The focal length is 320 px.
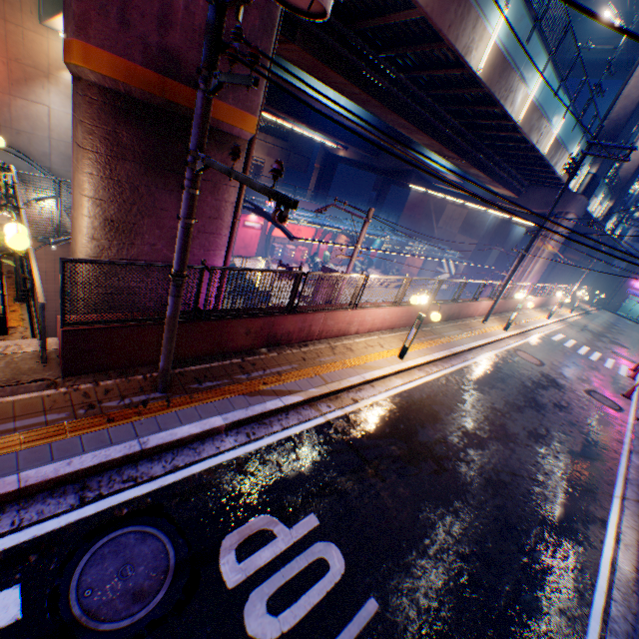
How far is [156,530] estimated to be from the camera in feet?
13.8

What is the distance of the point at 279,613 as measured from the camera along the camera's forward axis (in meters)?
3.84

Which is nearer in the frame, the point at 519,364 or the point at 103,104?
the point at 103,104

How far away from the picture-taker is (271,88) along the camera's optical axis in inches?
1041

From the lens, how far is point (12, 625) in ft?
10.2

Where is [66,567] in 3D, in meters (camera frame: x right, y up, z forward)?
(-2.85, -2.80, 3.60)

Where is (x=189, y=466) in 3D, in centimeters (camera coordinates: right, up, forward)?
(-209, -236, 512)

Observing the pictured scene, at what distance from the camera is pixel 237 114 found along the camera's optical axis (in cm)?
663

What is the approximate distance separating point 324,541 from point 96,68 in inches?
321

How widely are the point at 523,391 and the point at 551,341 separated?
10785 millimetres

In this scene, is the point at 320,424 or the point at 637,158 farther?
the point at 637,158

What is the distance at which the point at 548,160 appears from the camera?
1953 centimetres

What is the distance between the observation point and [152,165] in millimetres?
6203

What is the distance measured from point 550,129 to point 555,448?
57.6 ft

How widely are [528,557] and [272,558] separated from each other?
15.2ft

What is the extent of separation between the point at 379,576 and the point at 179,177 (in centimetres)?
788

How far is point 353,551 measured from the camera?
188 inches

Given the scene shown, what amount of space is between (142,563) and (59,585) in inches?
31.0

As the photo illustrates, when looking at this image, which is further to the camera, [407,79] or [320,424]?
[407,79]

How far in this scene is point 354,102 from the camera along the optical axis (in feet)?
49.5

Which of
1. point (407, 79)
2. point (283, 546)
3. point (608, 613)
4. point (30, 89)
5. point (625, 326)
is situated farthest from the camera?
point (625, 326)

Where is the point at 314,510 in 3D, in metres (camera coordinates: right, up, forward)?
(-0.09, -3.08, 5.14)

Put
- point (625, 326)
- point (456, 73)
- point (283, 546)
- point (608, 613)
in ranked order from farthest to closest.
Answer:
point (625, 326)
point (456, 73)
point (608, 613)
point (283, 546)
